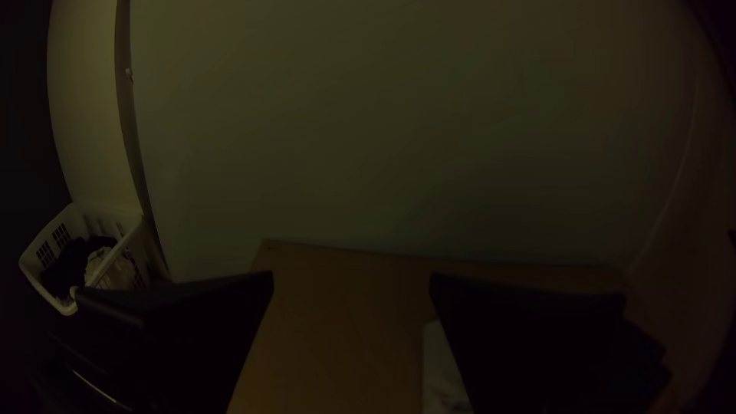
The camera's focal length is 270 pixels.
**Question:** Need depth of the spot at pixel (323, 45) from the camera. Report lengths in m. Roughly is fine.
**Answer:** Somewhere near 0.40 m.

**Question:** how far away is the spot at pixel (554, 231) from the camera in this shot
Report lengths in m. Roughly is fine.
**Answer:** Depth: 0.58 m.

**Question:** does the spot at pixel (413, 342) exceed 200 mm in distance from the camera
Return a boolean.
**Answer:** True

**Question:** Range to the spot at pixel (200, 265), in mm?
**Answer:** Somewhere near 689 mm.

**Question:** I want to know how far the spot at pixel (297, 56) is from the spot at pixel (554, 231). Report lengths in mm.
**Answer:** I get 758 mm.

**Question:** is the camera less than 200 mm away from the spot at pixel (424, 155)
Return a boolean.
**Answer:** False

